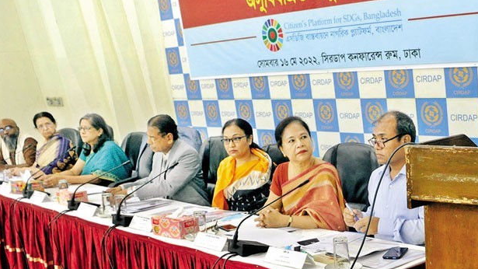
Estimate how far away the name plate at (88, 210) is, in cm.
351.0
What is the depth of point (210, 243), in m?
2.71
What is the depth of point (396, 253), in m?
2.35
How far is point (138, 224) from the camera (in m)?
3.15
